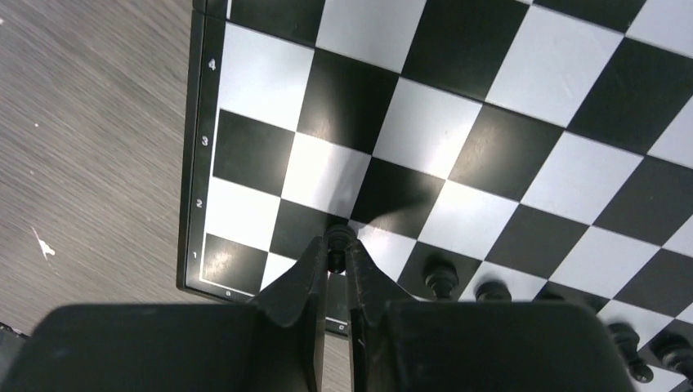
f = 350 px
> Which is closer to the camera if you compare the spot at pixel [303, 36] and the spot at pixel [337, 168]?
That's the spot at pixel [303, 36].
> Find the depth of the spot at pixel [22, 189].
Looks like 19.2 cm.
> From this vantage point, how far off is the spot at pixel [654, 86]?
11.7 cm or so.
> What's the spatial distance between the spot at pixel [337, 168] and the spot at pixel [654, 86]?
Somewhere around 11.3 cm.
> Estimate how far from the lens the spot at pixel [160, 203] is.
Approximately 18.5 cm.
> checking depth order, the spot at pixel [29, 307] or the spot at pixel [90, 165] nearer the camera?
The spot at pixel [90, 165], it seems.
